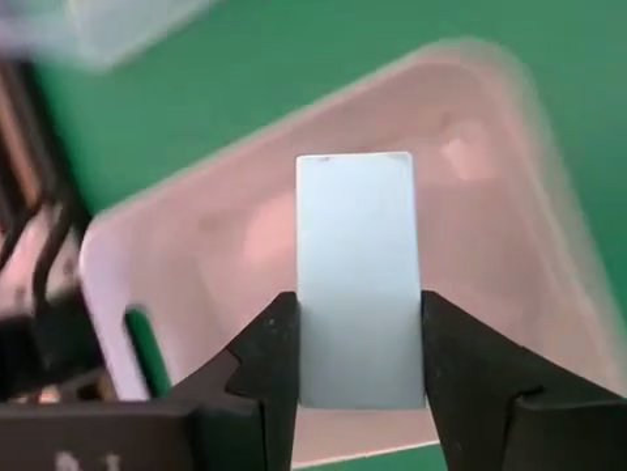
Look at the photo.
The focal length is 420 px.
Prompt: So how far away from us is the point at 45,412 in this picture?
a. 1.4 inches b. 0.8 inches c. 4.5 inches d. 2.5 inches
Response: a. 1.4 inches

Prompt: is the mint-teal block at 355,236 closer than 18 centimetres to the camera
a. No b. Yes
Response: b. Yes

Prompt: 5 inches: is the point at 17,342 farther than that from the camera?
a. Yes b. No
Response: a. Yes

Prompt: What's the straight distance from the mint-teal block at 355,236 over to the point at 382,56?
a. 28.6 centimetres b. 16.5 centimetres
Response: b. 16.5 centimetres

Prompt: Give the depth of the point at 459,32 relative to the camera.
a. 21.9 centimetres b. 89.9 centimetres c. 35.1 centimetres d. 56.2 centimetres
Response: a. 21.9 centimetres

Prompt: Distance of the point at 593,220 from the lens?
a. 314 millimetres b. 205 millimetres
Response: b. 205 millimetres

